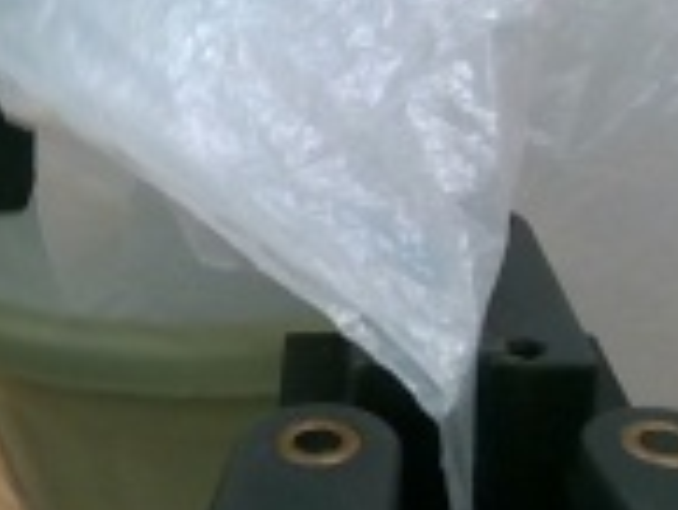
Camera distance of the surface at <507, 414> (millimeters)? approx. 78 mm
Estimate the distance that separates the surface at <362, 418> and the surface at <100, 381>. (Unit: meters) approx. 0.111 m
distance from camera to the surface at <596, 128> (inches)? approx. 5.6 in
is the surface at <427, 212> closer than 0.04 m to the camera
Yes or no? no
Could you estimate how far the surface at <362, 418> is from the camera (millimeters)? approx. 74 mm
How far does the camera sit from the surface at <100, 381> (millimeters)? approx. 176 mm
